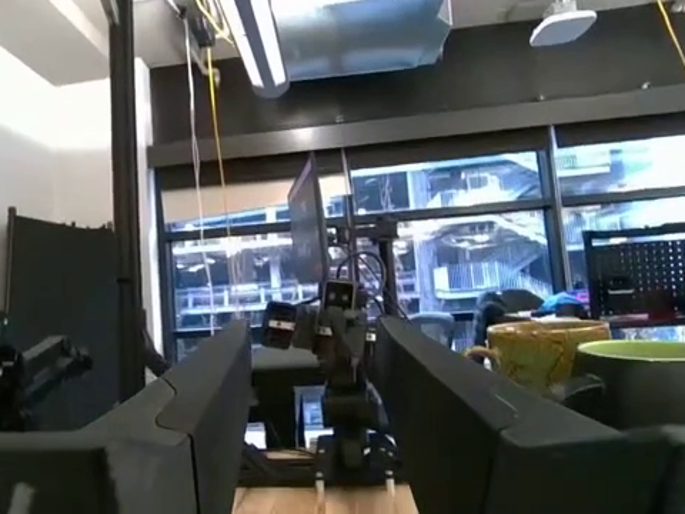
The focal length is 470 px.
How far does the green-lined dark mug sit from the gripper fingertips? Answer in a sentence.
The green-lined dark mug sits 0.279 meters from the gripper's fingertips.
